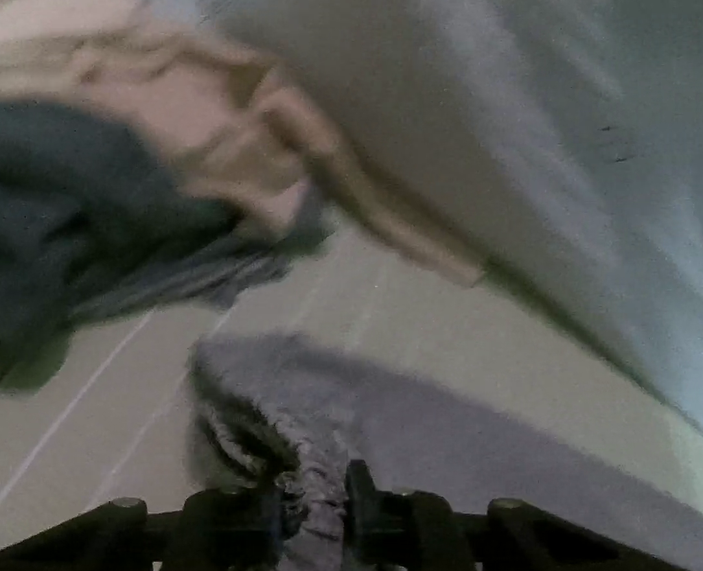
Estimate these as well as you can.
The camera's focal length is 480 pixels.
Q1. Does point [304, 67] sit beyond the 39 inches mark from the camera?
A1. Nope

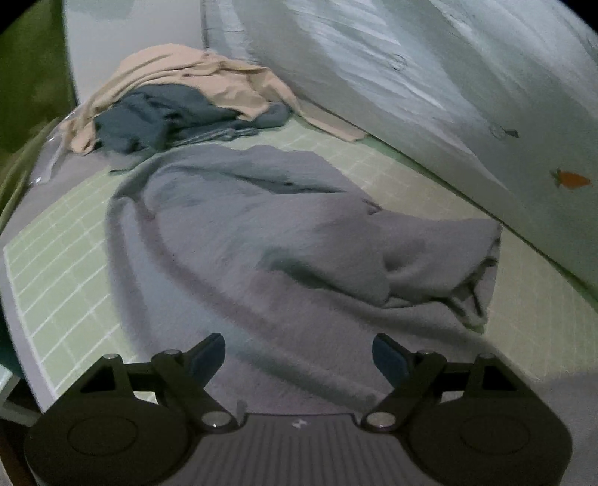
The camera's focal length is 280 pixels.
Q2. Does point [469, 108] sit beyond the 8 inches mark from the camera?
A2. Yep

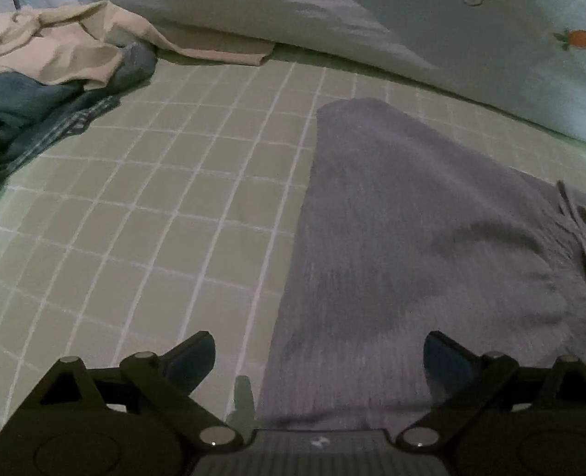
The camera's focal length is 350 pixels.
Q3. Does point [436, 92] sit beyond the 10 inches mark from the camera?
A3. Yep

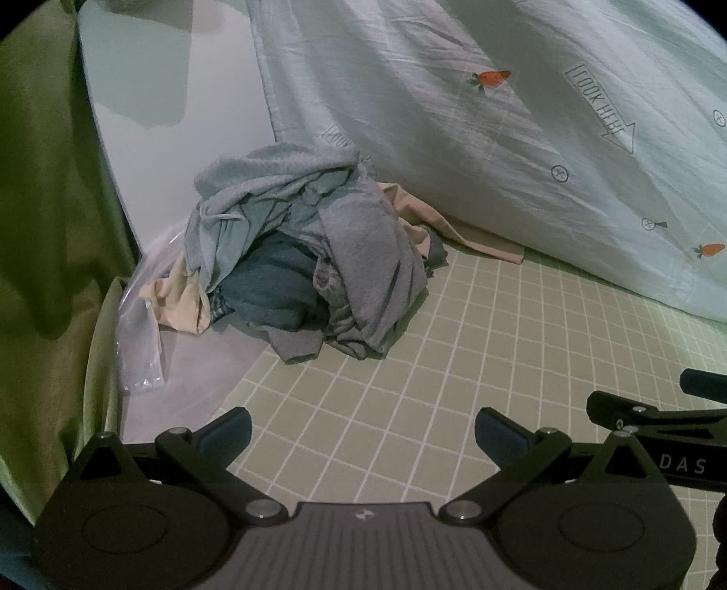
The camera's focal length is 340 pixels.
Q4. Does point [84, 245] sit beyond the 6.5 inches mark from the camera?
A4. Yep

